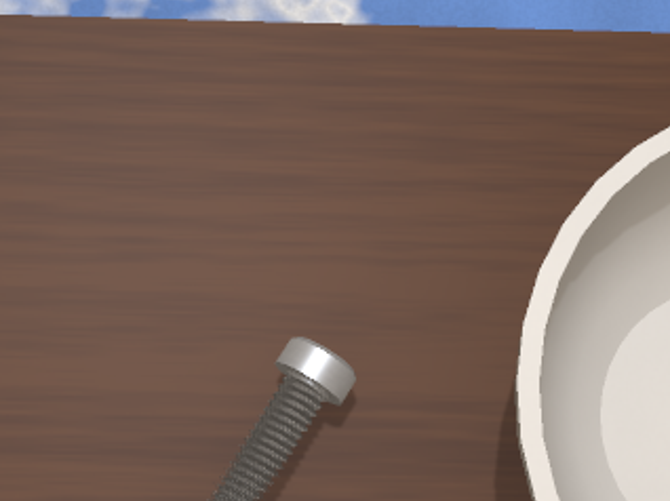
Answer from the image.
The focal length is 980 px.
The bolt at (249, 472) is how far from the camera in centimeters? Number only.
14.7
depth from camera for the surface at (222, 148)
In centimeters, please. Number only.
17.1
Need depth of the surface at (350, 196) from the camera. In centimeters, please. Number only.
17.1
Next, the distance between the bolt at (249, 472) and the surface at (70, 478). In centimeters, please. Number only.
3.0
